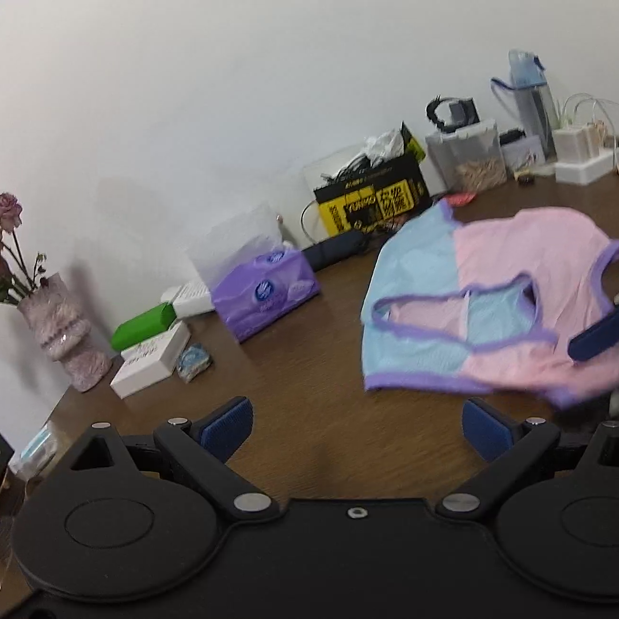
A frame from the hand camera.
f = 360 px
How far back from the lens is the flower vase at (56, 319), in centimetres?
51.8 centimetres

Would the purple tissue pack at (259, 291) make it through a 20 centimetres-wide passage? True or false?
true

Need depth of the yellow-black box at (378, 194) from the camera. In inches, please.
23.5 inches

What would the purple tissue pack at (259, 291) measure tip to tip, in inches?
5.4 inches

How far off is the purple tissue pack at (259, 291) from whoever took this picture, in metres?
0.449 metres

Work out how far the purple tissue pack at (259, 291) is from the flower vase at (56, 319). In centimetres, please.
47.5 centimetres

